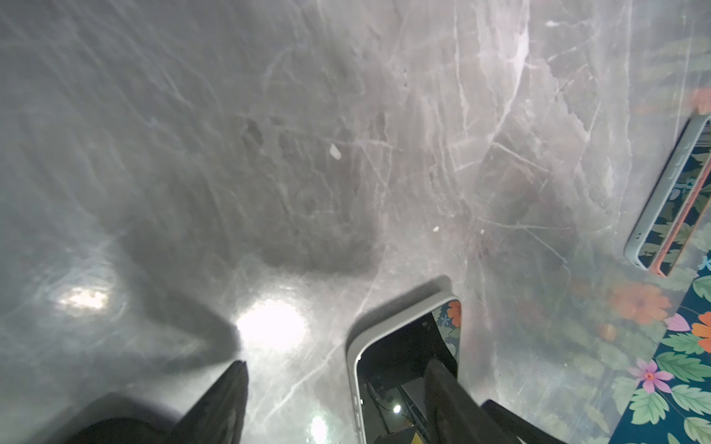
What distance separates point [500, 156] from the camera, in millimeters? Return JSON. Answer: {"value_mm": 151}
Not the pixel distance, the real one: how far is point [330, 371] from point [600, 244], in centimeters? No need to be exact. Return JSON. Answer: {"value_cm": 28}
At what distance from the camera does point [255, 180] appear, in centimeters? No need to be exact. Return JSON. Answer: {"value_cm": 9}
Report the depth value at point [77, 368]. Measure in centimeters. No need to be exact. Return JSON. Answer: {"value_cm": 7}
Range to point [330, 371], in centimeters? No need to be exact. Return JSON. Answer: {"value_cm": 12}
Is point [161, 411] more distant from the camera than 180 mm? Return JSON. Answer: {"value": false}
